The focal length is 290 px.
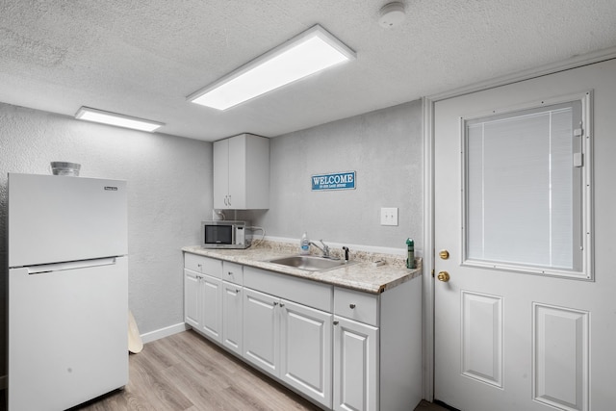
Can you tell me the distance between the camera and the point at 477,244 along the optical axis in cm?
196

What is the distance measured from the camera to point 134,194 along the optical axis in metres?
2.96

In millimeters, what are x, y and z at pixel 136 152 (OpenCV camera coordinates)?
(-1771, -546, 2984)

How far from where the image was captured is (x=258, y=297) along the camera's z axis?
2375 millimetres

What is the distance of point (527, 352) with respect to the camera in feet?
5.70

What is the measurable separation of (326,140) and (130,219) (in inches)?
83.9

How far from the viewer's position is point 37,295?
1925mm

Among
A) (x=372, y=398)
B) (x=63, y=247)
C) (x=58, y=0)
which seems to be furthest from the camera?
(x=63, y=247)

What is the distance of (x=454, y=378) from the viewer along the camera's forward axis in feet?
6.55

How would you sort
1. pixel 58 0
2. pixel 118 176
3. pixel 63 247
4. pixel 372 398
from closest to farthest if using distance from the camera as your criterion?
pixel 58 0 < pixel 372 398 < pixel 63 247 < pixel 118 176

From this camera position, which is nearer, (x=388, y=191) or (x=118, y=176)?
(x=388, y=191)

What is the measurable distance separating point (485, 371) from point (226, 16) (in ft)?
8.19

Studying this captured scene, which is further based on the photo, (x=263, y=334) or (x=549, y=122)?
(x=263, y=334)

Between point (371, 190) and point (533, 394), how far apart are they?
5.48ft

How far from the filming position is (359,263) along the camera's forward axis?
7.99ft

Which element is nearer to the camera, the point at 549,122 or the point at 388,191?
the point at 549,122

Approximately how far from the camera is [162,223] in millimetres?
3158

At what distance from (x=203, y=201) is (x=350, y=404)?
266cm

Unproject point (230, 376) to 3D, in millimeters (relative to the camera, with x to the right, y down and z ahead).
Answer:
(-645, 1427, 2412)

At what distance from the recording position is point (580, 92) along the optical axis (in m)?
1.59

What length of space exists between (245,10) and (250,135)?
2040 millimetres

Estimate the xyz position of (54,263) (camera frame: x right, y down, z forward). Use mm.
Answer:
(-1750, 398, 1998)

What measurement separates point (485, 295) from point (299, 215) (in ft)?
5.83
